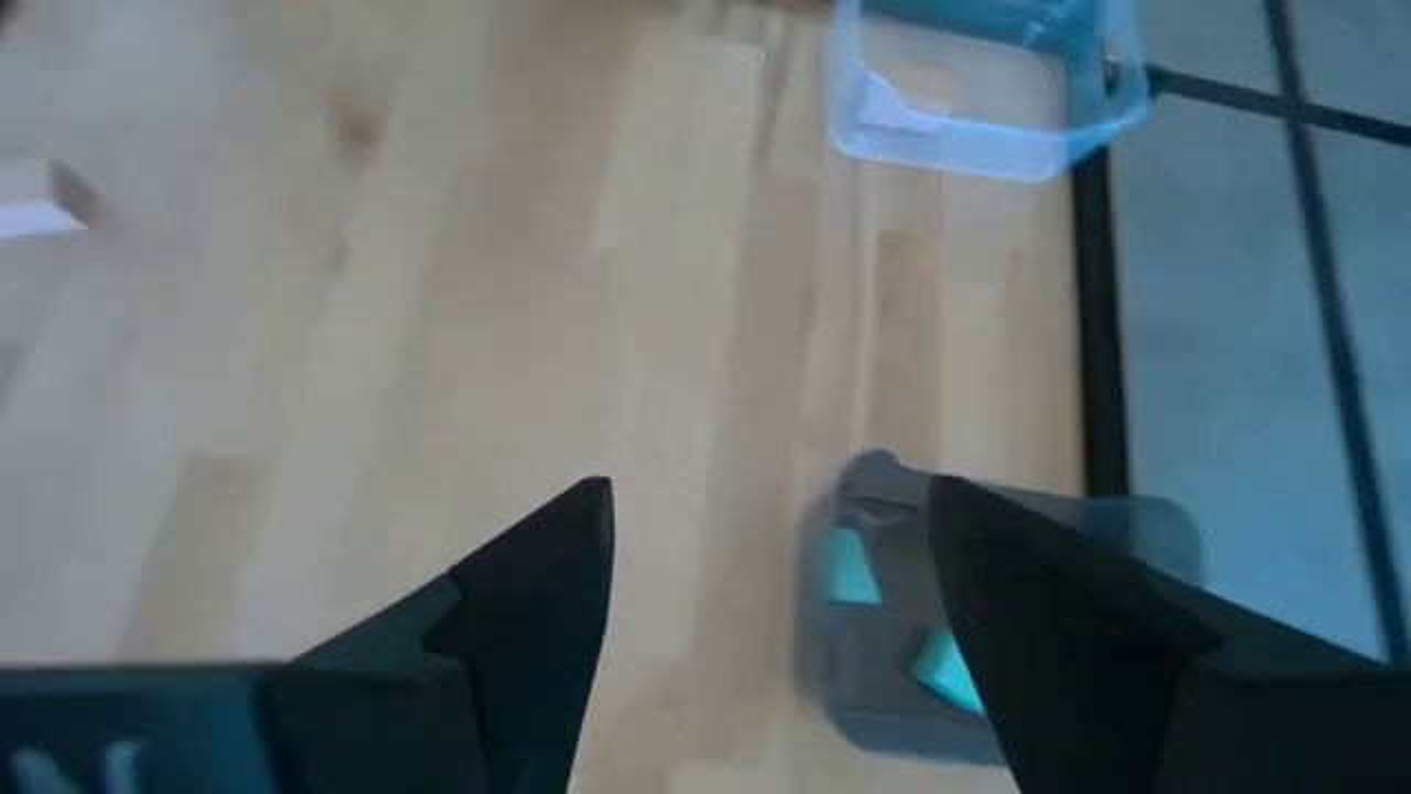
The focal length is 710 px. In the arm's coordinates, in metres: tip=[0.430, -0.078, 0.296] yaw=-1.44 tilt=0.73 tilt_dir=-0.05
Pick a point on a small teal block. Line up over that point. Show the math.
Small teal block: pixel (854, 587)
Going straight down, the gripper lands at: (632, 620)
Error right in the picture ≈ 0.114 m
Error up in the picture ≈ 0.015 m
Picture right, in the arm's axes = (cos(yaw), sin(yaw)) = (cos(-1.44), sin(-1.44)) = (0.130, -0.991)
Picture up, in the arm's axes = (-sin(yaw), cos(yaw)) = (0.991, 0.130)
Move = error right × picture right + error up × picture up = 0.114 × (0.130, -0.991) + 0.015 × (0.991, 0.130) = (0.030, -0.111) m
Goal = tip + move = (0.430, -0.078) + (0.030, -0.111) = (0.460, -0.189) m
Length of the move = √(0.030² + (-0.111)²) = 0.115 m
Lined up before the move (within 0.02 m)? 0.115 ≥ 0.02, so no
